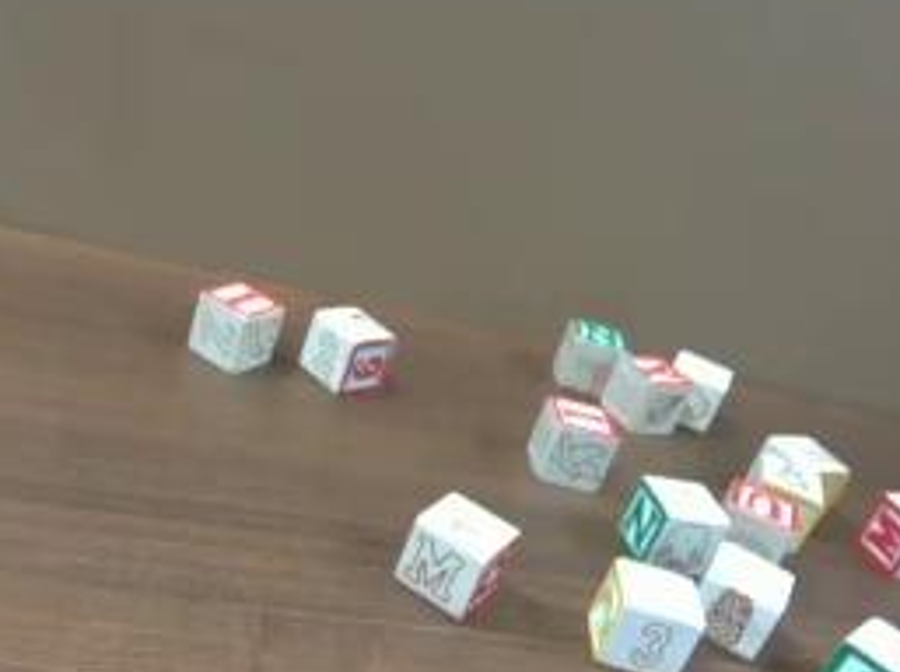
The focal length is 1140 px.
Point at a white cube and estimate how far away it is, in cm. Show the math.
Location: (646, 614)
Opposite edges: (592, 604), (699, 637)
Span in pixels = √((699 − 592)² + (637 − 604)²) = 112 px
Actual span ≈ 3.8 cm
Depth = focal length × actual span / span in pixels = 1140 × 3.8 / 112 = 38.7 cm
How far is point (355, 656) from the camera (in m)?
0.373
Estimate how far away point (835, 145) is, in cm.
62.2
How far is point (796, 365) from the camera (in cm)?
69.4
